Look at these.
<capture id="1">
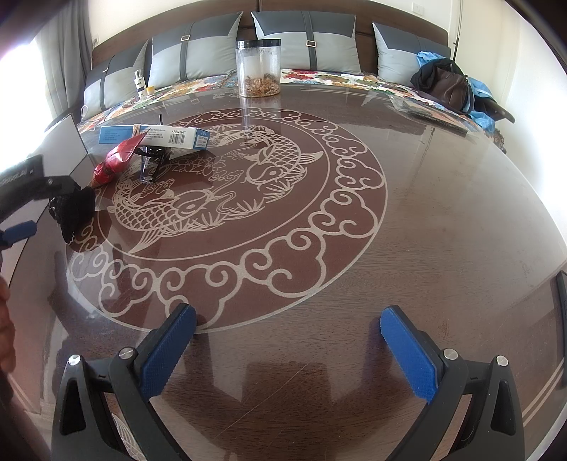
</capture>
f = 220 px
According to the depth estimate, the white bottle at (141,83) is 67 cm from the camera.
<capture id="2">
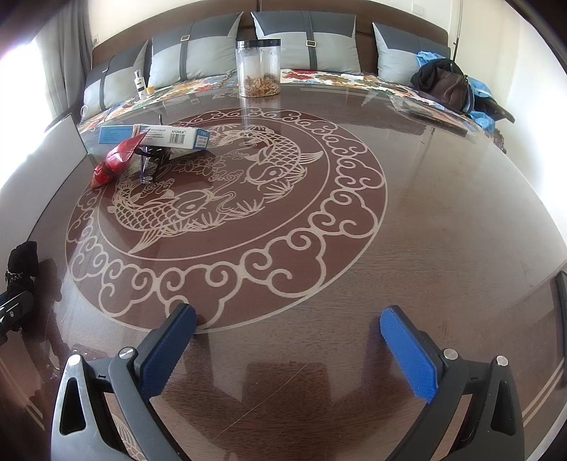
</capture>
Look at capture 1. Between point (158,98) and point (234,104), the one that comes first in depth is point (234,104).
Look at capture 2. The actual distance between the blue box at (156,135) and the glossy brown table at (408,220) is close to 25 cm.
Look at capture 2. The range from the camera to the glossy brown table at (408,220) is 16 cm.
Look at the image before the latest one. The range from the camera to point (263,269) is 13 cm.
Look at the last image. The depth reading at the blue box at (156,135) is 17 cm.
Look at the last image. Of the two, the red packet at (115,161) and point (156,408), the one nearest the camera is point (156,408).
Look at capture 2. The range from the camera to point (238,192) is 17 cm.
